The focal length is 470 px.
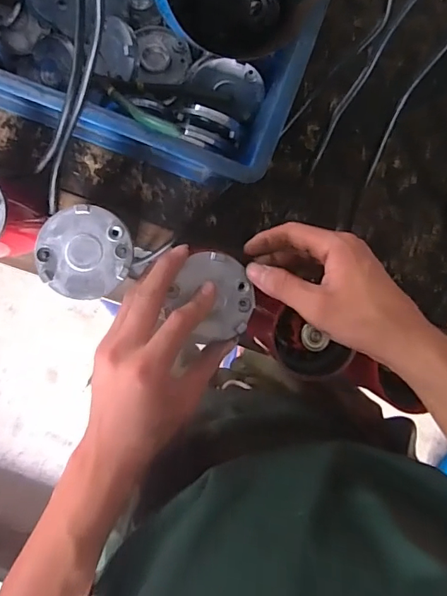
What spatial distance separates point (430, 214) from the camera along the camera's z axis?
0.590 m

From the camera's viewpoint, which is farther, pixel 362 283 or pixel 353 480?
pixel 353 480

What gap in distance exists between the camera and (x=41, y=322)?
1340 mm

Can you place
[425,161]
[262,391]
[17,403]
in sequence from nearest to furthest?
[262,391] < [425,161] < [17,403]

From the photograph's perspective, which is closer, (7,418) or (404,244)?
(404,244)

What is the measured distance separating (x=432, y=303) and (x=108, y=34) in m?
0.490

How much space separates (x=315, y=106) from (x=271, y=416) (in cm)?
36.1

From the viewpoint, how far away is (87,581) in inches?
13.94

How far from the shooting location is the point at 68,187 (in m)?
0.509

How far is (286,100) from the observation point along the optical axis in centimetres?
39.9

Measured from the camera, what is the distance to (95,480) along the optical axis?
0.356m

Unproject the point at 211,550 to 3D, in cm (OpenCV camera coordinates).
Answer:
(-0.8, 15.4, 31.5)

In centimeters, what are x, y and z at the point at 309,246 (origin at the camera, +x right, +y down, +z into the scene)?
(6.6, -4.2, 36.3)

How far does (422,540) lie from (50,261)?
0.315 metres

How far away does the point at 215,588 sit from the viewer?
0.294 m

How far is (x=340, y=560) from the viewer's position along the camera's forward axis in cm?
30.2

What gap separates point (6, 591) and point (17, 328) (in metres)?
1.080

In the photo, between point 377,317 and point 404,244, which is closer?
point 377,317

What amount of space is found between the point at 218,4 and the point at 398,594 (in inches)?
17.49

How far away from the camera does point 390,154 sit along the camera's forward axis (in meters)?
0.575

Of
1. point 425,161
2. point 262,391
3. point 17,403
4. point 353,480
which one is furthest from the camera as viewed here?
point 17,403

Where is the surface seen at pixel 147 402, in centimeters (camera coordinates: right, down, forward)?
(-5.4, 7.1, 33.7)

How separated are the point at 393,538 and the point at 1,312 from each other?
1.251m
